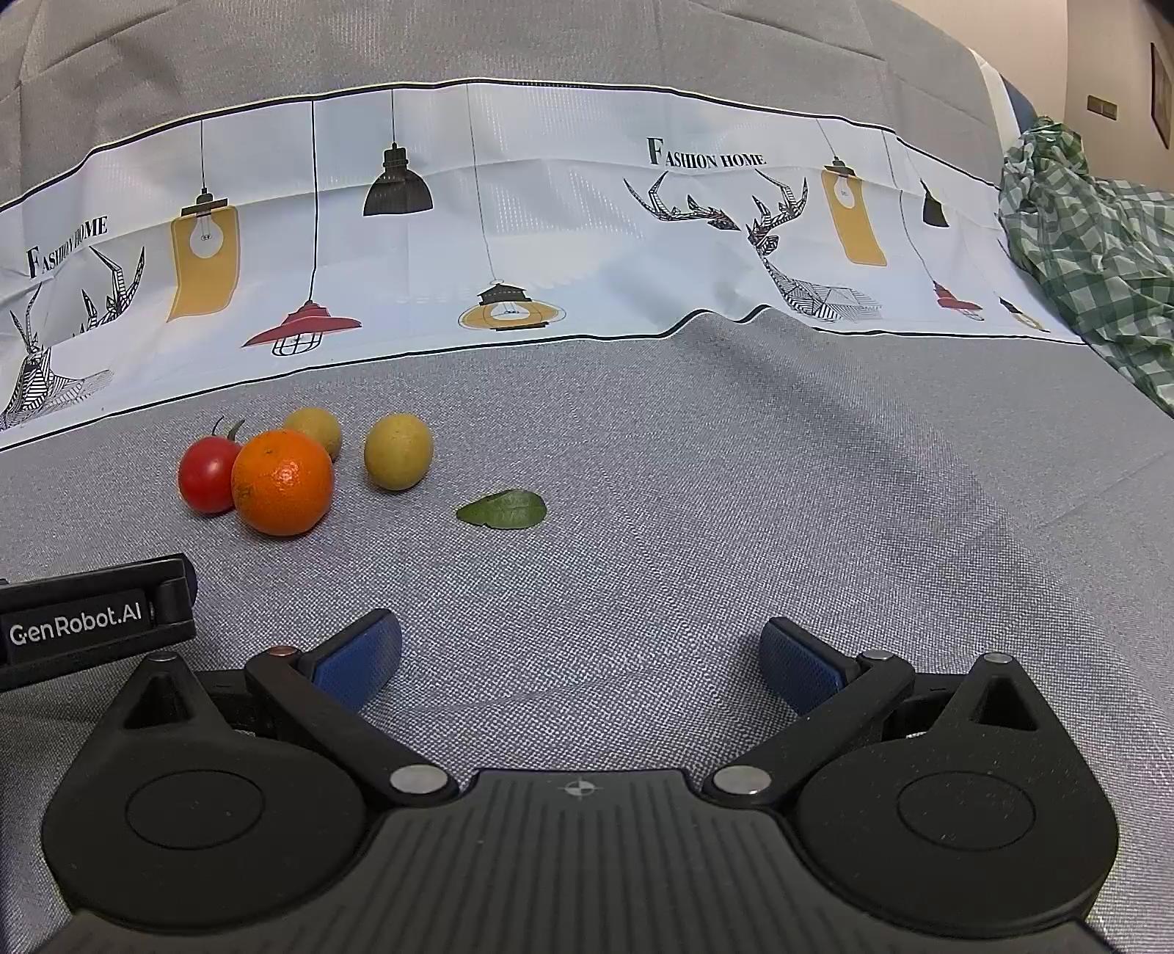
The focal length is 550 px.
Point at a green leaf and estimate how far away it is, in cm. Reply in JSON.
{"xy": [511, 508], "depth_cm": 19.4}
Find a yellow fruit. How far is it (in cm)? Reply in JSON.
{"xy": [397, 452], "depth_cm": 19.3}
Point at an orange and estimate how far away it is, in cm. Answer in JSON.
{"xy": [283, 475], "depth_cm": 16.8}
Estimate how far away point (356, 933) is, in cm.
3.3
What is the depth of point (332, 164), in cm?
36.2
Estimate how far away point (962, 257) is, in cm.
51.9
